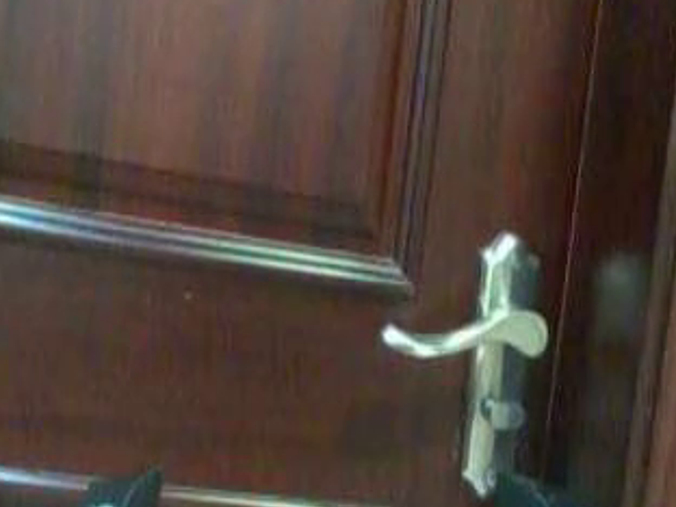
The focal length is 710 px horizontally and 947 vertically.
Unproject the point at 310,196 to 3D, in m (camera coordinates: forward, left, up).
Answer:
(0.489, 0.020, 0.030)

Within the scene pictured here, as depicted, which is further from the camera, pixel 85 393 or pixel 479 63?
pixel 479 63

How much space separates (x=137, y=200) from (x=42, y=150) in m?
0.065

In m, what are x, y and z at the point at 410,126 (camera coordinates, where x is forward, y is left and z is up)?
(0.500, -0.049, 0.066)

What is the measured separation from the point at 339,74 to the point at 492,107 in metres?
0.112

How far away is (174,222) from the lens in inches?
18.53

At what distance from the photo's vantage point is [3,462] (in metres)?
0.456

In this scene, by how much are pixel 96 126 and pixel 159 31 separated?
0.205ft

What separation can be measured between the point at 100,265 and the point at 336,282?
160mm

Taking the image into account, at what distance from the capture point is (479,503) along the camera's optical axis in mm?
525

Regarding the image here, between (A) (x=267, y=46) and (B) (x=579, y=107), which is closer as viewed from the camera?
(A) (x=267, y=46)

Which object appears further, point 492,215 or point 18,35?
point 492,215

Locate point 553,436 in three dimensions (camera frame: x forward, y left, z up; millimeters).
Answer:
(516, -153, -98)

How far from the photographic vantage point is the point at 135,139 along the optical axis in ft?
1.518

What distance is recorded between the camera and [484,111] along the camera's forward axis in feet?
1.674

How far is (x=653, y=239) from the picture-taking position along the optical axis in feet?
1.469

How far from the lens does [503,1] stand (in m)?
0.508

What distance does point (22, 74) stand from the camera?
445 millimetres

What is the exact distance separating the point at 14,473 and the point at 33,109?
0.593 feet

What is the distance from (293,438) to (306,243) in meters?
0.103

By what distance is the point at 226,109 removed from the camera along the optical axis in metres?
0.474
